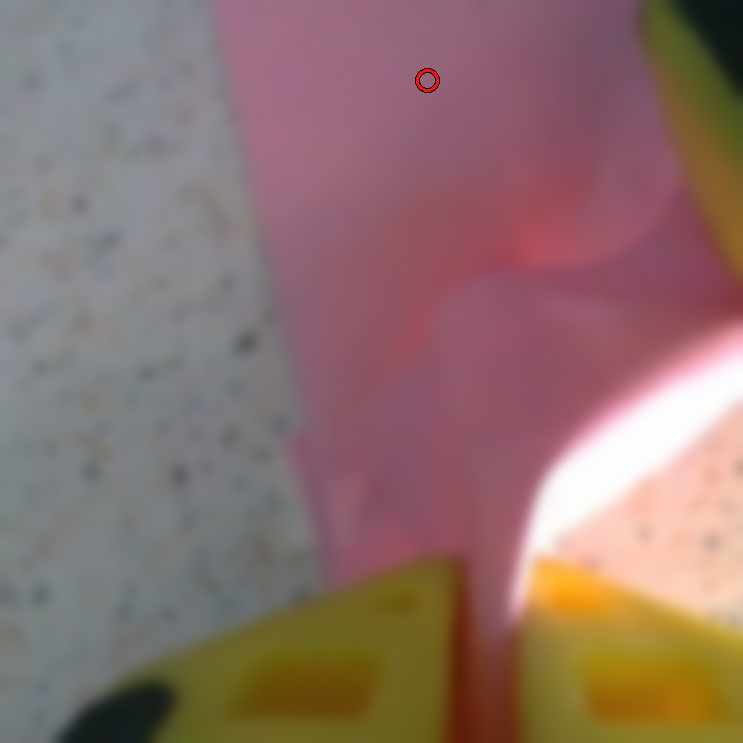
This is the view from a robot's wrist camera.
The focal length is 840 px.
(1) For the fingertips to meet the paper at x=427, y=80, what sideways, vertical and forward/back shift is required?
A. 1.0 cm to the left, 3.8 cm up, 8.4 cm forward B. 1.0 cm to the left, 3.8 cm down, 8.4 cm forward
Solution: A. 1.0 cm to the left, 3.8 cm up, 8.4 cm forward
